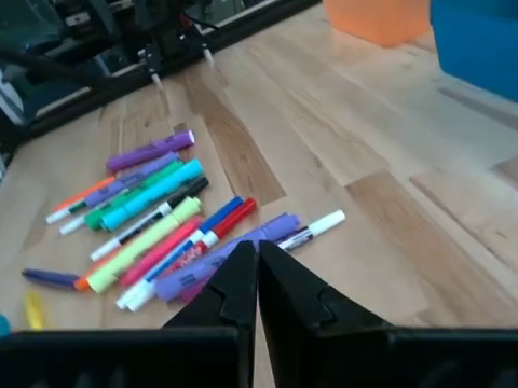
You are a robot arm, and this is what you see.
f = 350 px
Q1. Of the gripper's left or right sides in the wrist camera view, which one has the blue marker located at (138, 294)?
A1. left

Q2. If I nudge the blue marker located at (138, 294) horizontally to increase its separation from the gripper, does it move right or left?
A2. left

Q3. In pixel coordinates where y counts downward from the top row, which of the purple marker located at (179, 140) or the yellow marker located at (107, 274) has the larger y value?
A3. the yellow marker

Q4. Which direction, left or right, do you sweep the purple marker located at (179, 140) to get it closer to the gripper, as the camera sees it?
A4. right

